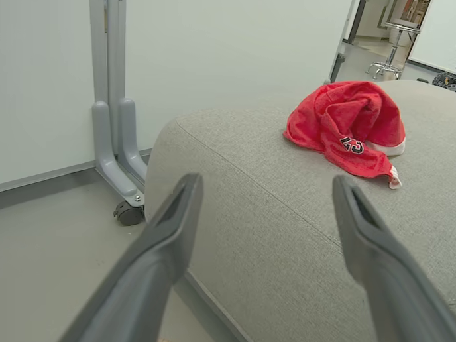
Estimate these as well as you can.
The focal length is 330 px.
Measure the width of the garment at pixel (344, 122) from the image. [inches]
The true width of the garment at pixel (344, 122) is 6.5 inches.

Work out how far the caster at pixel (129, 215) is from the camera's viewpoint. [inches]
Along the camera's viewing axis, the caster at pixel (129, 215) is 30.2 inches out.

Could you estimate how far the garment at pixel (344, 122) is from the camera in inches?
The garment at pixel (344, 122) is at a depth of 17.4 inches.

